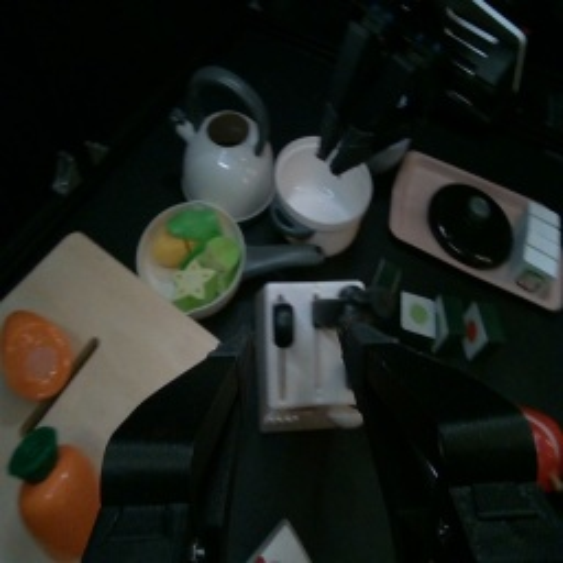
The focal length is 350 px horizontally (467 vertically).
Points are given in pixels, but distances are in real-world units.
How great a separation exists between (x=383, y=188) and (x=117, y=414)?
1.283 feet

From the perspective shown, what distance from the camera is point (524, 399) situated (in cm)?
34.8

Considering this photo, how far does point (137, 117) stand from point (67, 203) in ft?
0.440

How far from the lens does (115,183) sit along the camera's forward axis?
0.436 m

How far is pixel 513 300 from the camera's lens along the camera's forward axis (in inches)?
15.87

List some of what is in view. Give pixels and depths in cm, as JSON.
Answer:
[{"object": "white kettle", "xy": [225, 157], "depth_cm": 39.8}, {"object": "pink scale", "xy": [412, 203], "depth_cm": 46.4}, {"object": "white pot", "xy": [324, 205], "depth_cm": 43.5}]

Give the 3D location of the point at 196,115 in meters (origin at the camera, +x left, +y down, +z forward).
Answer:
(0.101, -0.150, 0.405)

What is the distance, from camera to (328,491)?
0.975 ft

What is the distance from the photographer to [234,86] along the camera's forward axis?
367mm

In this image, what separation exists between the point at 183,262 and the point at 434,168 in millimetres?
365

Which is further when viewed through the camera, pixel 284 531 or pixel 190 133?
pixel 190 133

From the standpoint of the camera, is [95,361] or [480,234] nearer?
[95,361]

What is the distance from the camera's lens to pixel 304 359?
22.7 centimetres

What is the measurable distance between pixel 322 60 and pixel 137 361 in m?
0.542

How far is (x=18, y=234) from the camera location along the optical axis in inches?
14.83

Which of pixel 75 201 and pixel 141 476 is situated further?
pixel 75 201

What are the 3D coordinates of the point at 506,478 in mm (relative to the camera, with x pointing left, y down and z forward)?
(-47, 31, 72)

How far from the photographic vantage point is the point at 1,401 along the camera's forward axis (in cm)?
20.9
